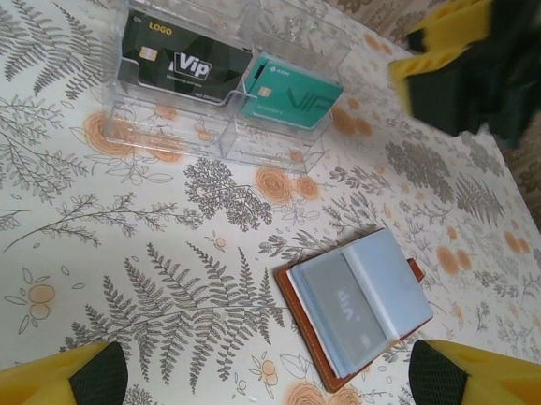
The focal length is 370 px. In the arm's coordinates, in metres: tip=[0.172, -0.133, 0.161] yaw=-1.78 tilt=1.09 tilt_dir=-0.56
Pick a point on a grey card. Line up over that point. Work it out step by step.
Grey card: at (337, 313)
Going straight down, the gripper lands at: (121, 402)
Offset right in the image ≈ 0.159 m
Offset up in the image ≈ 0.071 m
Image right, in the arm's axes = (cos(yaw), sin(yaw)) = (cos(-1.78), sin(-1.78)) = (-0.208, -0.978)
Image up, in the arm's axes = (-sin(yaw), cos(yaw)) = (0.978, -0.208)
Move = offset right × image right + offset up × image up = 0.159 × (-0.208, -0.978) + 0.071 × (0.978, -0.208) = (0.036, -0.170) m
Target = tip + move = (0.172, -0.133) + (0.036, -0.170) = (0.208, -0.303) m
Length of the move = √(0.036² + (-0.170)²) = 0.174 m
Lined up already (within 0.02 m)? 0.174 ≥ 0.02, so no
